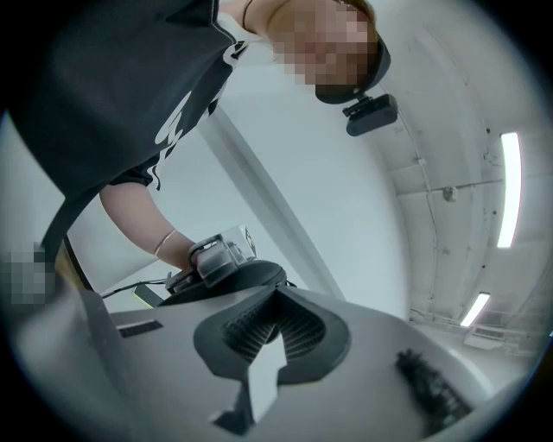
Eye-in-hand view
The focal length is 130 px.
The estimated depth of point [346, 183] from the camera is 38.2 inches.
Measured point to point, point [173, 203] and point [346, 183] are 48.3 inches apart.
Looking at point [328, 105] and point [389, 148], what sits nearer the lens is point [328, 105].
